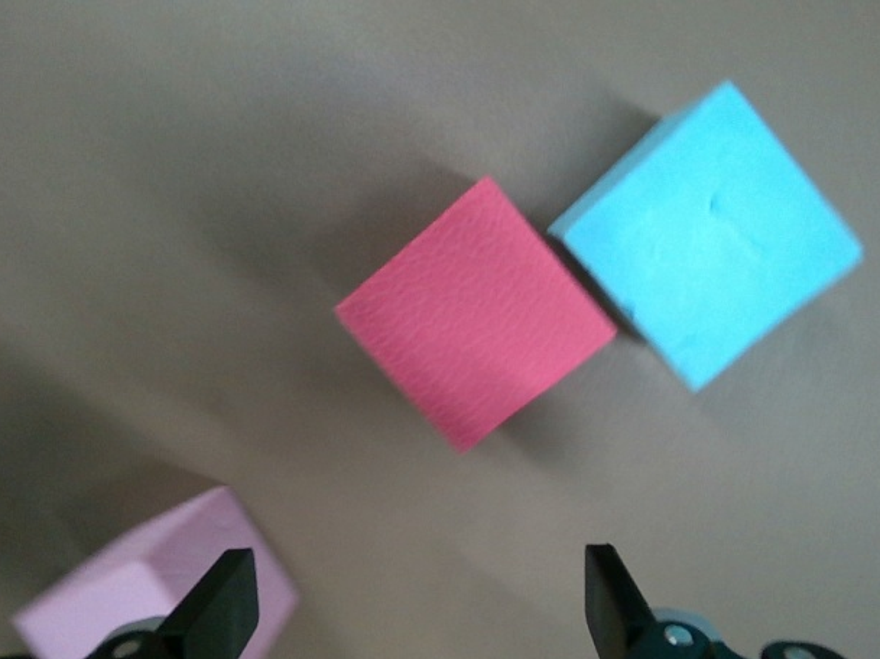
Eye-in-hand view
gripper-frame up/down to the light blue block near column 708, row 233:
up by 92 millimeters
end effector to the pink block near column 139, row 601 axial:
26 millimeters
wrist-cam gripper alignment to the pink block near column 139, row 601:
left by 100 millimeters; down by 31 millimeters
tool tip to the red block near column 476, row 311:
72 millimeters
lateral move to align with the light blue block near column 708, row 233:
right by 79 millimeters
